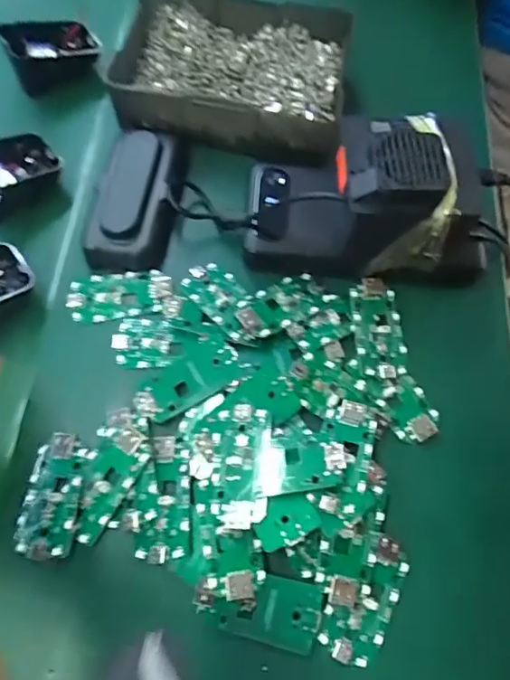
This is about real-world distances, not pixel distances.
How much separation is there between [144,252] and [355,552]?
216mm

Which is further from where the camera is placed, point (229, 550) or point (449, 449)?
point (449, 449)

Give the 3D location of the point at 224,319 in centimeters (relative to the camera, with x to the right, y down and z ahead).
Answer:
(-1.9, -1.3, 32.6)

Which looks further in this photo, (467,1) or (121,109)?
(467,1)

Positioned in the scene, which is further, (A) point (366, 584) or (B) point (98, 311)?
(B) point (98, 311)

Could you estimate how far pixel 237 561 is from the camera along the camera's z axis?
272 millimetres

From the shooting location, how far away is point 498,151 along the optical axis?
1.923 ft

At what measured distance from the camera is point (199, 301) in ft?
1.093

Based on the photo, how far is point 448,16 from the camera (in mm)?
512

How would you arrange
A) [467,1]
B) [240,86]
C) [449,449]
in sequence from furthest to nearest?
[467,1]
[240,86]
[449,449]

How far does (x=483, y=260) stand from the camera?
346 millimetres

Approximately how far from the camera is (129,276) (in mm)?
340

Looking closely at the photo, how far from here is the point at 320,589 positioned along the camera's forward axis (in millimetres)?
270

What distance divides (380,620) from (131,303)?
230 millimetres

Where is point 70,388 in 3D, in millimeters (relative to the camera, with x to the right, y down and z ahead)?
(-116, 30, 331)

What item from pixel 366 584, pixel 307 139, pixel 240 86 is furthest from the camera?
pixel 240 86

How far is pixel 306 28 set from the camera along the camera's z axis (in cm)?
39.4

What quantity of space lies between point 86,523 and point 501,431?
0.815 ft

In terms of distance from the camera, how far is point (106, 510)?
0.283m

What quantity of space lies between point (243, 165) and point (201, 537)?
262 mm

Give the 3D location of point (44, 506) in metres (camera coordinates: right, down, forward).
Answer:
(-0.113, 0.090, 0.284)

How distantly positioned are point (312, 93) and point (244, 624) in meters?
0.339

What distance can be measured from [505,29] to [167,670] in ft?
1.944
